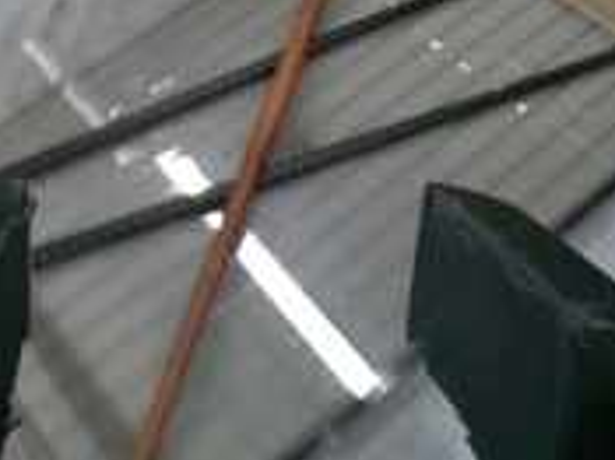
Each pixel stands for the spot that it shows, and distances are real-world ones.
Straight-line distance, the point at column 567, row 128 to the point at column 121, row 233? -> 5.6 in.
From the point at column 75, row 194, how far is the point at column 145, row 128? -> 1.3 in.
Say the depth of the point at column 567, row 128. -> 10.2 in.
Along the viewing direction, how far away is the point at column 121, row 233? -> 9.0 in.
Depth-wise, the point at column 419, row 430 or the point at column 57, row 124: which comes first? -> The point at column 419, row 430.
